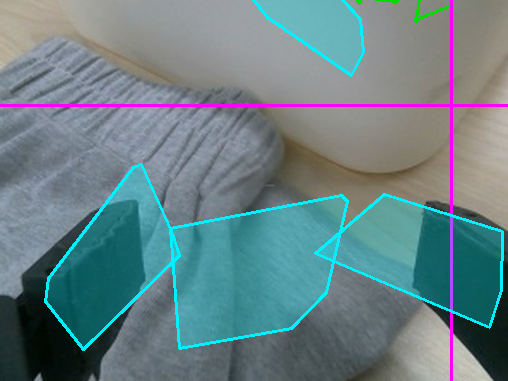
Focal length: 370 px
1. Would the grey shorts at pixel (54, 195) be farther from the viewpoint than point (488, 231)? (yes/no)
Yes
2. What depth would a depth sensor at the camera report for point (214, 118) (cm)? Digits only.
14.6
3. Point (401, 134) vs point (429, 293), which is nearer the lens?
point (429, 293)
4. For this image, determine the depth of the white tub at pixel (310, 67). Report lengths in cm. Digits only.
13.0
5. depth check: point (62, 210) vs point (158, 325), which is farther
point (62, 210)
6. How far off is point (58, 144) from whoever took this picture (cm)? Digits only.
15.1
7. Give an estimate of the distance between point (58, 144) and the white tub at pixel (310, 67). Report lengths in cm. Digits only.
10.5
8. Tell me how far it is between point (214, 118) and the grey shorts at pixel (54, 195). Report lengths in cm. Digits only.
7.2
